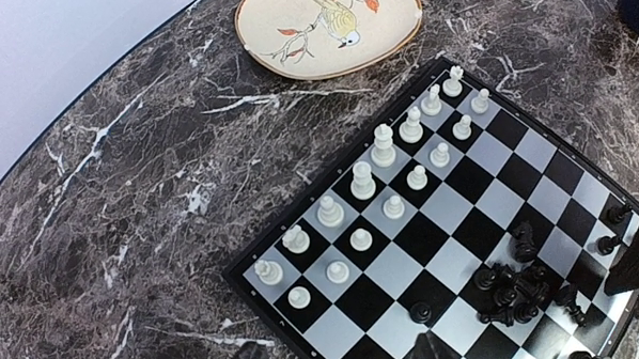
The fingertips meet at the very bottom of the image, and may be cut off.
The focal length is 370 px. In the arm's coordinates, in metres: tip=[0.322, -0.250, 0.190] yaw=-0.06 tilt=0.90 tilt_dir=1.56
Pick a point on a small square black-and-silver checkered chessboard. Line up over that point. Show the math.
Small square black-and-silver checkered chessboard: pixel (514, 173)
Going straight down, the gripper lands at: (355, 345)
Offset right in the picture ≈ 0.136 m
Offset up in the picture ≈ 0.123 m
Picture right, in the arm's axes = (cos(yaw), sin(yaw)) = (cos(-0.06), sin(-0.06)) = (0.998, -0.060)
Picture up, in the arm's axes = (-sin(yaw), cos(yaw)) = (0.060, 0.998)
Move = offset right · picture right + offset up · picture up = 0.136 · (0.998, -0.060) + 0.123 · (0.060, 0.998) = (0.143, 0.115) m
Goal = tip + move = (0.322, -0.250) + (0.143, 0.115) = (0.465, -0.135) m
Distance to move = √(0.143² + 0.115²) = 0.184 m
Already lined up (within 0.02 m)? 0.184 ≥ 0.02, so no
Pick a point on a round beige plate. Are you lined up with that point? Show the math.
Round beige plate: pixel (324, 18)
Going straight down, the gripper lands at: (355, 345)
Offset right in the picture ≈ -0.022 m
Offset up in the picture ≈ 0.320 m
Picture right, in the arm's axes = (cos(yaw), sin(yaw)) = (cos(-0.06), sin(-0.06)) = (0.998, -0.060)
Picture up, in the arm's axes = (-sin(yaw), cos(yaw)) = (0.060, 0.998)
Move = offset right · picture right + offset up · picture up = -0.022 · (0.998, -0.060) + 0.320 · (0.060, 0.998) = (-0.003, 0.321) m
Goal = tip + move = (0.322, -0.250) + (-0.003, 0.321) = (0.319, 0.071) m
Distance to move = √((-0.003)² + 0.321²) = 0.321 m
Lined up (within 0.02 m)? 0.321 ≥ 0.02, so no
